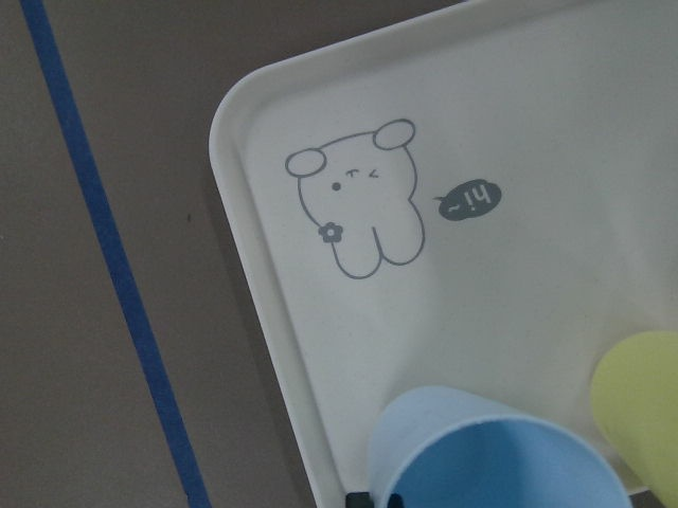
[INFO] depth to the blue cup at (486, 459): 0.227 metres
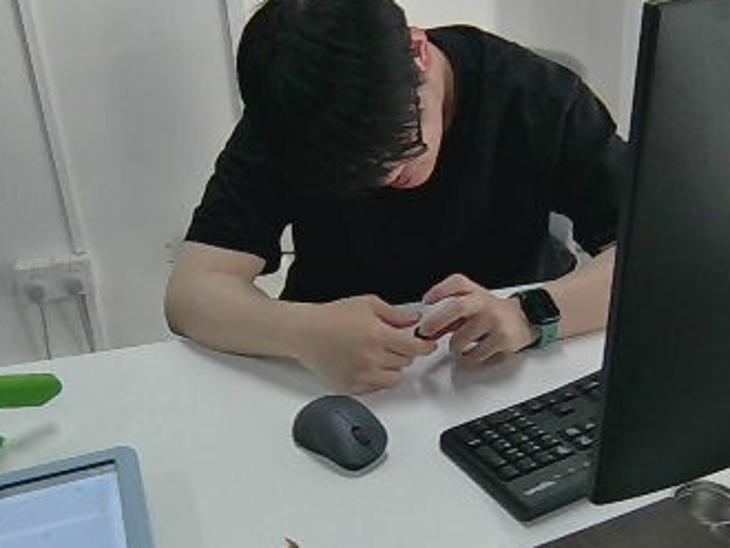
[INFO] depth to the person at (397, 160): 1.107 metres
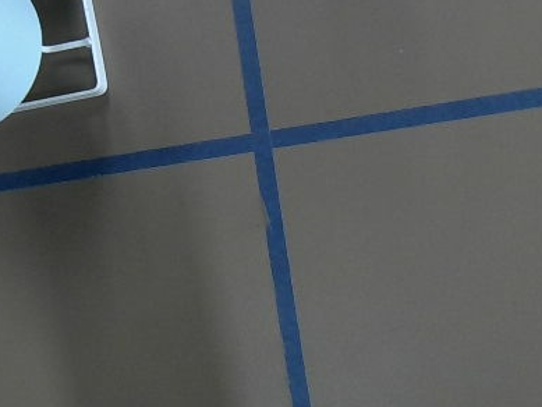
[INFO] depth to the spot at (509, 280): 0.344 metres
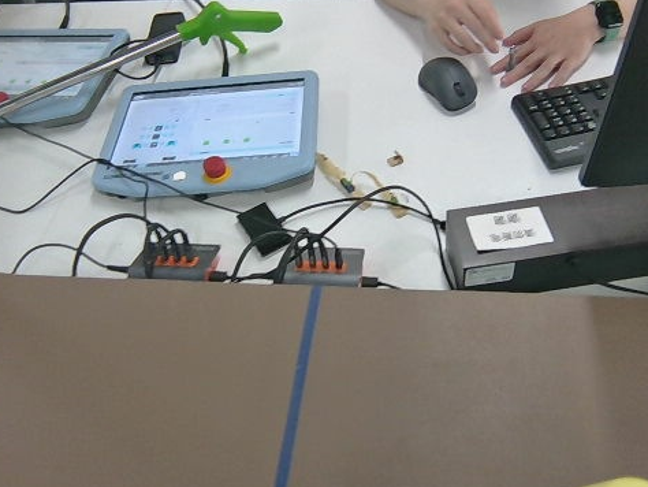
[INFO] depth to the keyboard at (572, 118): 0.815 metres
